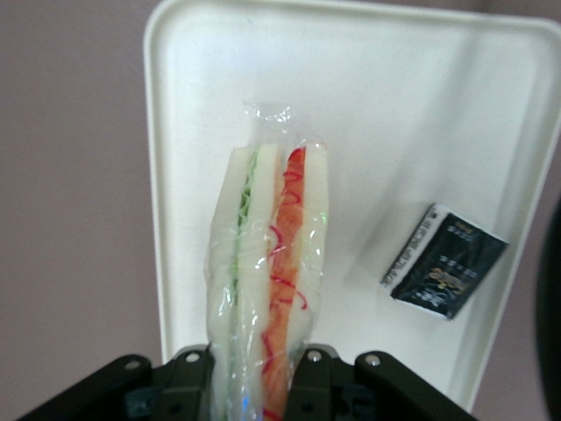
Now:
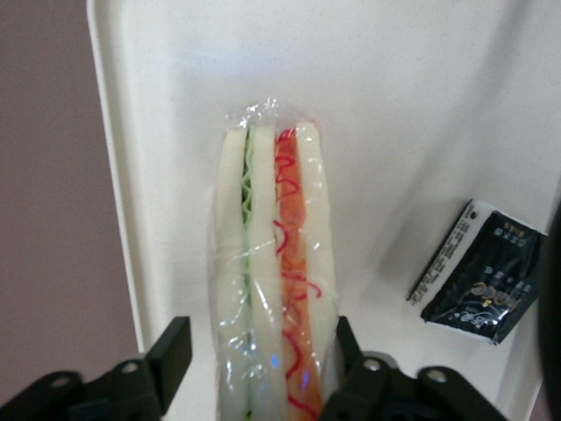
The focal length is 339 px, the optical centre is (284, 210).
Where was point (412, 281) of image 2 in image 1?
[385, 267]
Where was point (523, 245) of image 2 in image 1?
[470, 240]
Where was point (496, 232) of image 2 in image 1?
[449, 229]
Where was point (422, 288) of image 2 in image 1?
[393, 273]
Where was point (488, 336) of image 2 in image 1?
[443, 313]
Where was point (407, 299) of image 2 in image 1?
[381, 282]
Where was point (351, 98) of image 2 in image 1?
[341, 119]
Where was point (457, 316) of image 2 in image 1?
[418, 295]
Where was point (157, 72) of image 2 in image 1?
[191, 91]
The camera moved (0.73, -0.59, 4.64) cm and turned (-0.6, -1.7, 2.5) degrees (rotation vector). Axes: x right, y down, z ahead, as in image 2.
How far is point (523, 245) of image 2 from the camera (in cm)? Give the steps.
In image 1: (470, 240)
Lens distortion: small
Without the rotation = (470, 240) rotated by (0.6, 1.7, -2.5) degrees = (484, 228)
Shift in x = 484 − 523 = -39 px
Pixels from centre = 484 − 284 = 200 px
Depth = (focal length × move right − pixels from centre × move ahead) / shift = (339 × 0.73 − 200 × 4.64) / (-39) = (247.47 − 928) / (-39) = -680.53 / (-39) = 17.4 cm
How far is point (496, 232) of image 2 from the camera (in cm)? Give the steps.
In image 1: (449, 229)
Lens distortion: small
Without the rotation = (449, 229) rotated by (0.6, 1.7, -2.5) degrees = (462, 218)
Shift in x = 462 − 496 = -34 px
Pixels from centre = 462 − 284 = 178 px
Depth = (focal length × move right − pixels from centre × move ahead) / shift = (339 × 0.73 − 178 × 4.64) / (-34) = (247.47 − 825.92) / (-34) = -578.45 / (-34) = 17.0 cm
